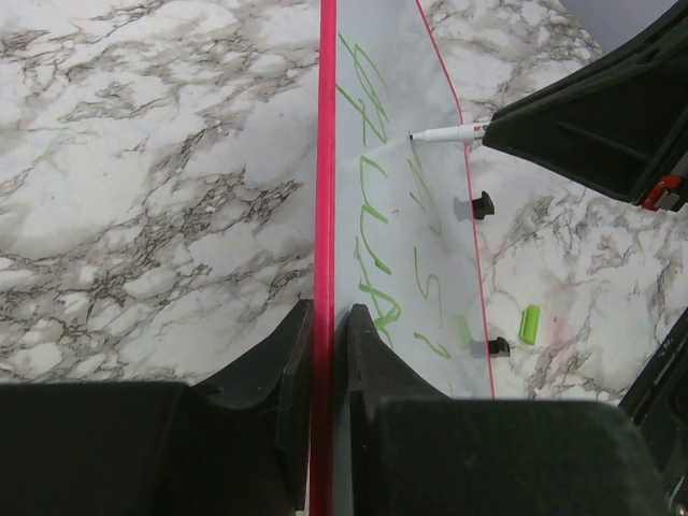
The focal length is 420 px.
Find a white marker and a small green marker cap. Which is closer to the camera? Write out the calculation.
White marker: pixel (469, 131), depth: about 23.9 cm
Small green marker cap: pixel (531, 314), depth: about 43.2 cm
Depths: 23.9 < 43.2
Answer: white marker
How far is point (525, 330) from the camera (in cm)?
42.5
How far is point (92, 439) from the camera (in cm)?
3.1
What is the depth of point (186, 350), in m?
0.333
